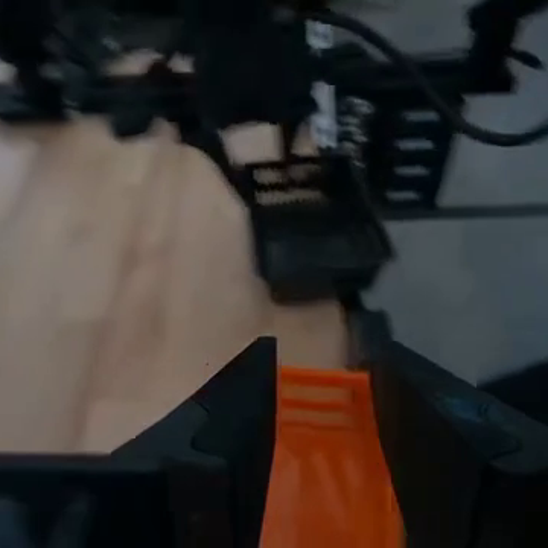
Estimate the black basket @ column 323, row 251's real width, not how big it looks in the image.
12.4 centimetres.
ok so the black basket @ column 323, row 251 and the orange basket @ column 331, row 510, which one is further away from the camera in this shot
The black basket.
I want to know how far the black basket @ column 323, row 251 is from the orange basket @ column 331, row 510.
24.8 centimetres.
